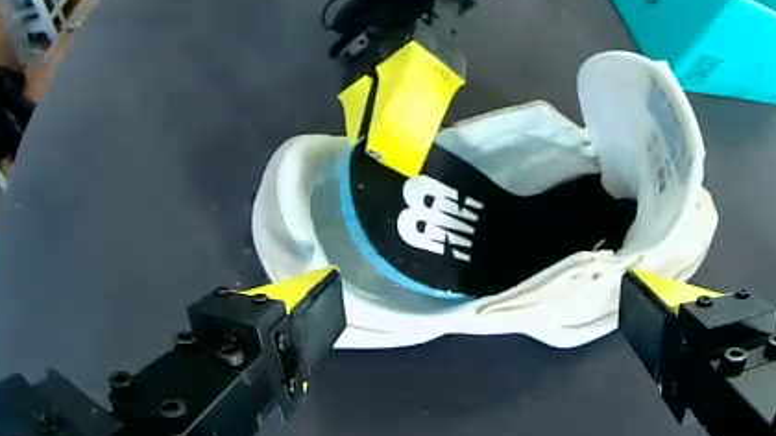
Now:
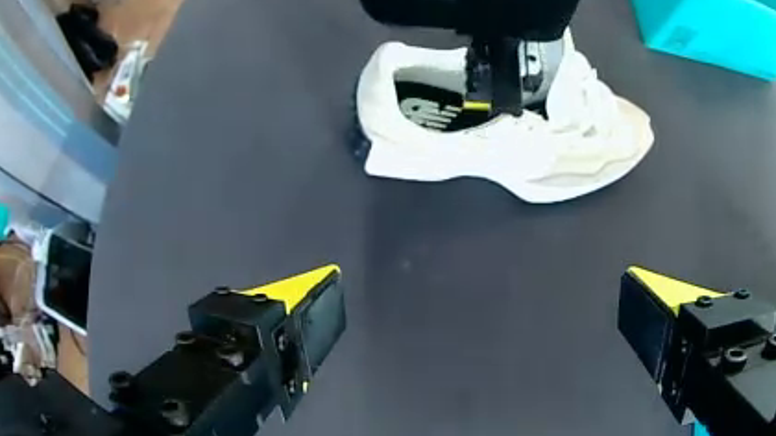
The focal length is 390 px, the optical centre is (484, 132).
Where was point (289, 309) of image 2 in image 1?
on the gripper
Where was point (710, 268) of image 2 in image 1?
hidden
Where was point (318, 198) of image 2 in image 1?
hidden
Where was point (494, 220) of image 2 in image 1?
[518, 384]
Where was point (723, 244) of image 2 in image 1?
out of view
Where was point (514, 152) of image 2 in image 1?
[559, 307]
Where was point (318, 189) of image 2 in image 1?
hidden
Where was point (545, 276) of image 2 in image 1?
out of view
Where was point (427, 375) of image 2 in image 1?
out of view
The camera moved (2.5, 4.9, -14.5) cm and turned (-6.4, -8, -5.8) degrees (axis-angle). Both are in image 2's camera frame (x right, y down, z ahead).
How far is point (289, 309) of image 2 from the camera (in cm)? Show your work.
Match in image 1: it moves with the camera, so can't triangulate
Depth by eye ≈ 7.4 cm
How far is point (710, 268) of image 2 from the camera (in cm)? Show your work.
Match in image 1: hidden, so can't triangulate
Depth by eye ≈ 37.4 cm
